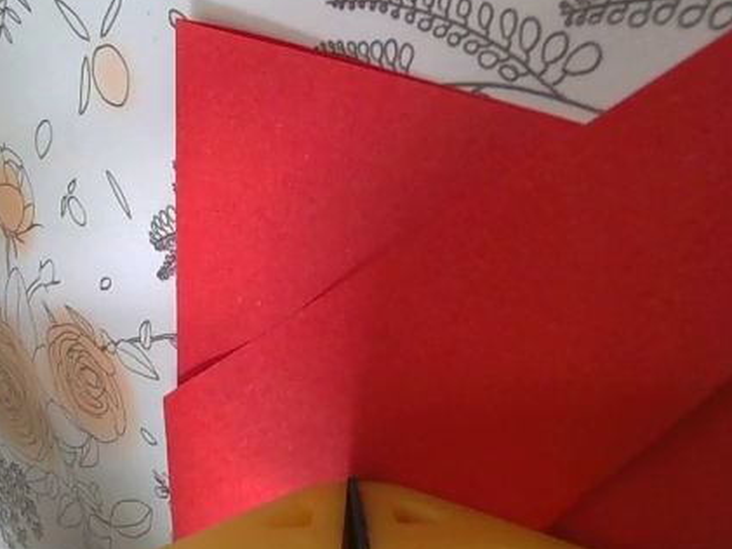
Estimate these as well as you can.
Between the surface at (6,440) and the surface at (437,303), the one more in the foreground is the surface at (437,303).
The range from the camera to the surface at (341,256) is 8.0 cm.
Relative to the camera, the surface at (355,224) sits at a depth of 7.8 cm.
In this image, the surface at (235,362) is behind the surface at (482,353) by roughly 2.7 cm.
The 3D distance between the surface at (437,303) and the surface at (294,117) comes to 2.7 cm.
